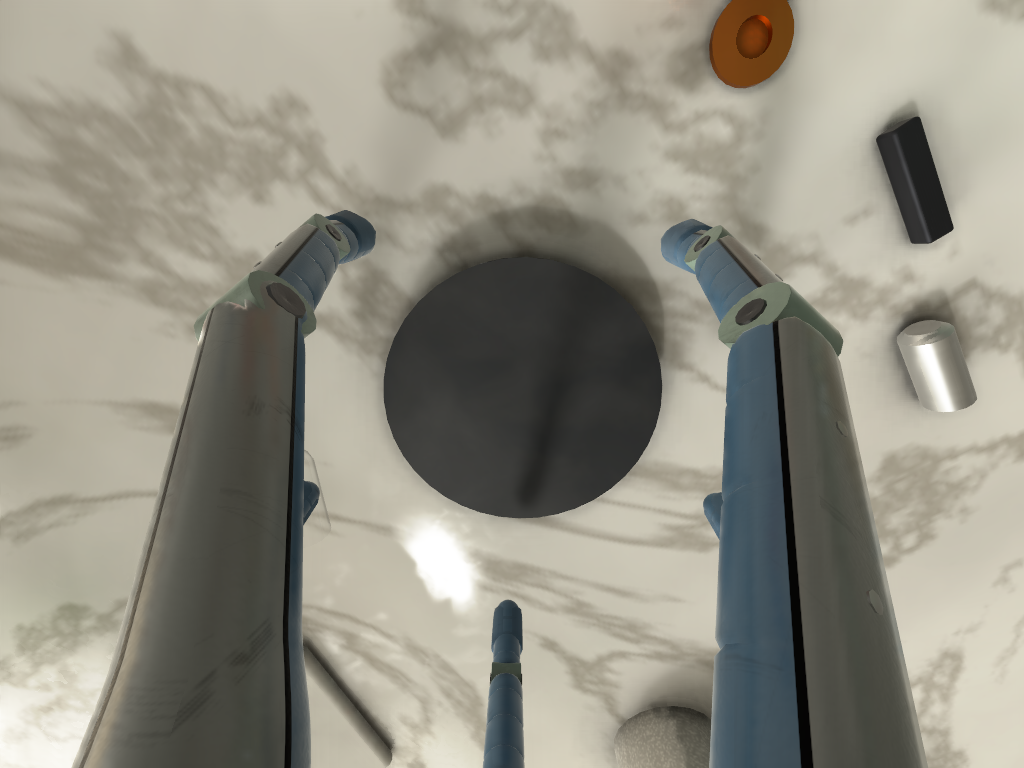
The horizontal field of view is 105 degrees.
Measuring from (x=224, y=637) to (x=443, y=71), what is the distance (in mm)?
225

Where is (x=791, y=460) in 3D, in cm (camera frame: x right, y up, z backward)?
(3.3, -0.9, -4.6)

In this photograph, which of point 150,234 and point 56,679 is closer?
point 150,234

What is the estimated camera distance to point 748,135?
0.624 feet

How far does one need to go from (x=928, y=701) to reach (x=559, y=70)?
0.535m

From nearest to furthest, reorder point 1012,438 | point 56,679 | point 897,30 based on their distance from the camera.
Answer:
point 897,30 < point 1012,438 < point 56,679

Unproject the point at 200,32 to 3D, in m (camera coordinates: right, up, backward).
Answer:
(-0.143, 0.161, -0.179)

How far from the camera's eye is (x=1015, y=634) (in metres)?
0.296

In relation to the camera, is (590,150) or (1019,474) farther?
(1019,474)

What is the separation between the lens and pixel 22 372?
233 millimetres

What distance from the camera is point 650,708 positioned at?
1.069 ft

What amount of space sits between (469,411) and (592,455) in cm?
7.3

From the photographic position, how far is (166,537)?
39 millimetres

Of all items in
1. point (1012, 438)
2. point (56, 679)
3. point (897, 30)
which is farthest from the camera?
point (56, 679)

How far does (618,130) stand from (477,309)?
0.111 meters

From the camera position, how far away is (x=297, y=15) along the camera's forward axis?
176mm

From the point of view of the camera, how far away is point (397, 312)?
22.0cm

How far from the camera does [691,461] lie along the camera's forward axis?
0.249 meters

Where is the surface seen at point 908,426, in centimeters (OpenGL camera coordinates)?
(24.4, -2.6, -24.0)

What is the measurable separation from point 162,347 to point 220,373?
0.240 meters

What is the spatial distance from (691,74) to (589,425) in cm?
17.5

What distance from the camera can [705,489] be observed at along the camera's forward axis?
0.840 feet

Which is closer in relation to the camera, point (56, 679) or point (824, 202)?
point (824, 202)
